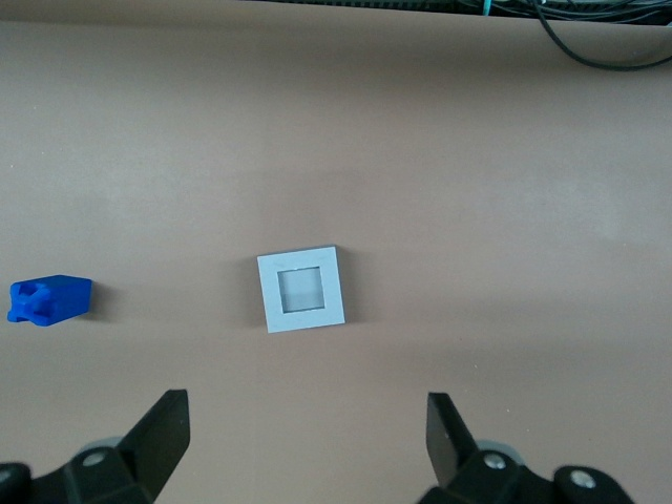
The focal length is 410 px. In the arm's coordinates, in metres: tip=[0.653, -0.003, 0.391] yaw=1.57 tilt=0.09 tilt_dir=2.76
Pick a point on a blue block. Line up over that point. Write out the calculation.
Blue block: at (45, 301)
Spot straight below the gripper: (325, 286)
Gap right in the picture ≈ -0.320 m
Gap up in the picture ≈ -0.011 m
Picture right, in the arm's axes = (cos(yaw), sin(yaw)) = (cos(1.57), sin(1.57)) = (0.001, 1.000)
Picture up, in the arm's axes = (-sin(yaw), cos(yaw)) = (-1.000, 0.001)
Move = gap right × picture right + gap up × picture up = -0.320 × (0.001, 1.000) + (-0.011) × (-1.000, 0.001) = (0.011, -0.320) m
Target = tip + move = (0.653, -0.003) + (0.011, -0.320) = (0.664, -0.323) m
Distance to move = √(0.011² + (-0.320)²) = 0.320 m
Already lined up (within 0.02 m)? 0.320 ≥ 0.02, so no
